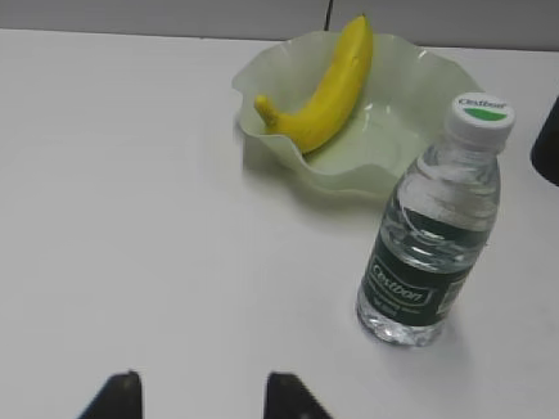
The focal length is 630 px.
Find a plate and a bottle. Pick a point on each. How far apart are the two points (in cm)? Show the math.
Plate: pixel (411, 86), depth ≈ 58.4 cm
Bottle: pixel (442, 205), depth ≈ 34.2 cm
Offset in the image plane ≈ 14.2 cm
Depth offset = 58.4 - 34.2 = 24.2 cm
Straight-line distance = √(offset in the image plane² + depth offset²) = √(14.2² + 24.2²) = 28.1 cm
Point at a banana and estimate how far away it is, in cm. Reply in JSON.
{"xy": [325, 112], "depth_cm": 54.5}
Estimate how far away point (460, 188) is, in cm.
33.5
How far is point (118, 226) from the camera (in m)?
0.497
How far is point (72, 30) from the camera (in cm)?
70.3
